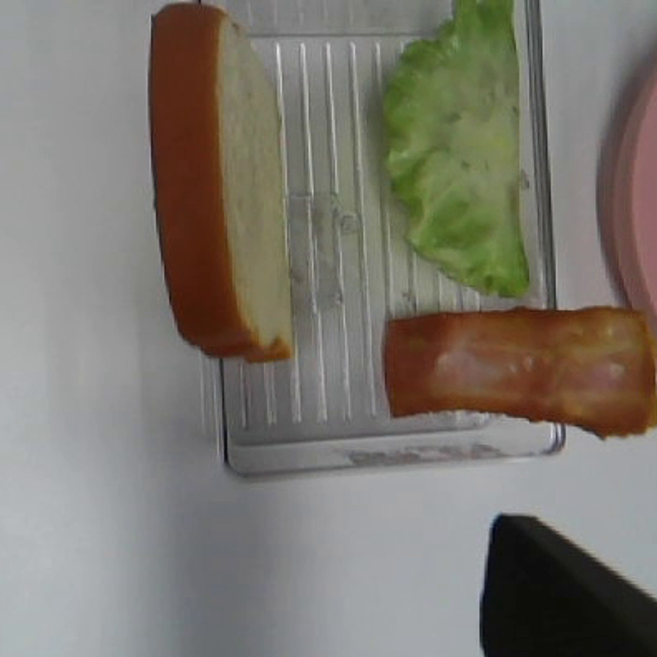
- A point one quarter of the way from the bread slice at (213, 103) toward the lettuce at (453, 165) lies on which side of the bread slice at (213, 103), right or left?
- Right
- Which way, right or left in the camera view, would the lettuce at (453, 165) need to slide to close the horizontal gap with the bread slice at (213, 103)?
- Left
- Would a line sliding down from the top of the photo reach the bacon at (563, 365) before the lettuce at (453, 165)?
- No
